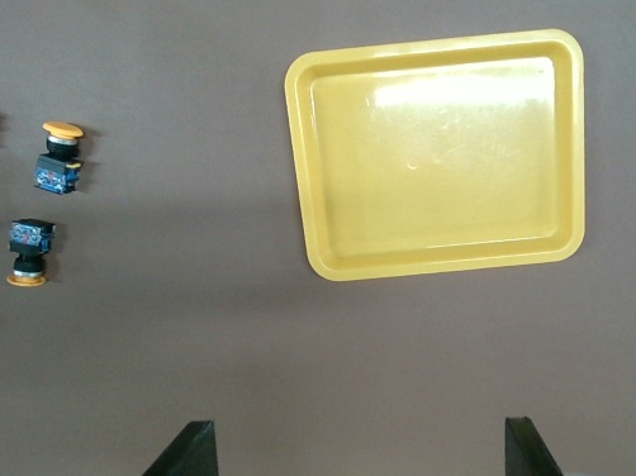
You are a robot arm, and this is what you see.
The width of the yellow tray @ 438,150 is 0.333 m.
